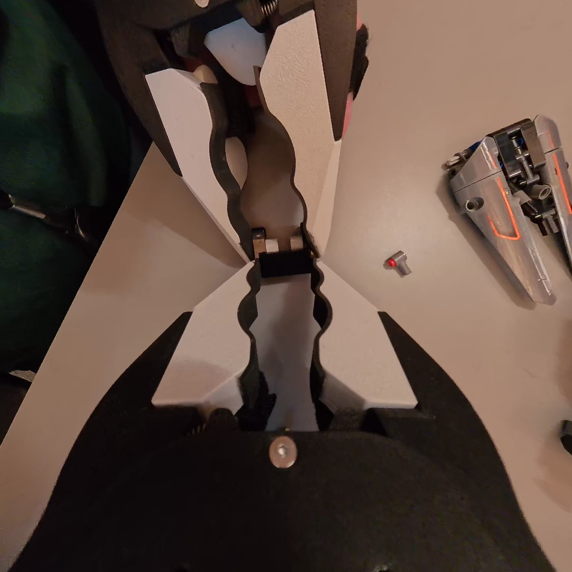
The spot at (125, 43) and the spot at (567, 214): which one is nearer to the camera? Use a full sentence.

For the spot at (125, 43) versus the spot at (567, 214), closer to the camera is the spot at (125, 43).

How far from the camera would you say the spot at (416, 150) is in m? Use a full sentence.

Seen from the camera, the spot at (416, 150) lies at a depth of 0.167 metres.

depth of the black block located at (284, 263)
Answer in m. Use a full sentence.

The range from the camera to the black block located at (284, 263) is 0.148 metres.

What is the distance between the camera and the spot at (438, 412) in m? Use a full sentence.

The distance between the lens and the spot at (438, 412) is 0.061 metres.

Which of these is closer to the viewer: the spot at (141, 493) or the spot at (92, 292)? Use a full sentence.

Between the spot at (92, 292) and the spot at (141, 493), the nearer to the camera turns out to be the spot at (141, 493).

